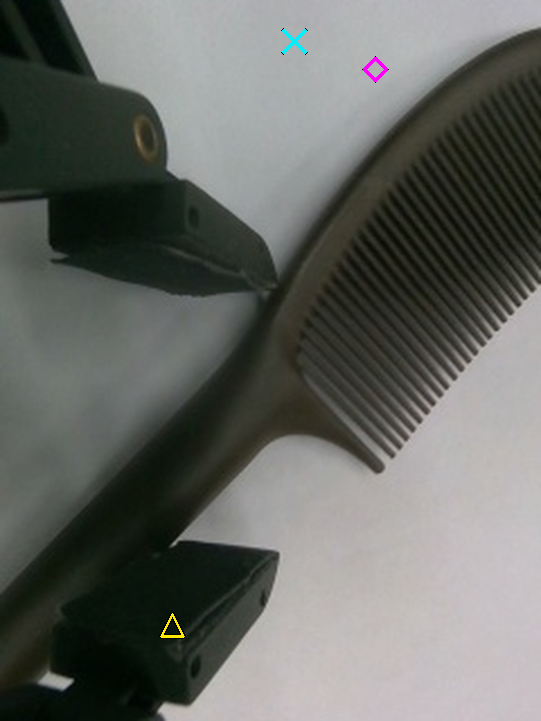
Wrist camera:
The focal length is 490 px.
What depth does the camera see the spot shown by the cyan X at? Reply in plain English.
Measured from the camera, the spot shown by the cyan X is 4.2 inches away.
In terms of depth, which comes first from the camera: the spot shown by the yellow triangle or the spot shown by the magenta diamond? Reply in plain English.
From the camera's viewpoint, the closer of the spot shown by the yellow triangle and the spot shown by the magenta diamond is the spot shown by the yellow triangle.
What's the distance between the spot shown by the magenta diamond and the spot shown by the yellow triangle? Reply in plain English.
The real-world distance between the spot shown by the magenta diamond and the spot shown by the yellow triangle is approximately 4.6 inches.
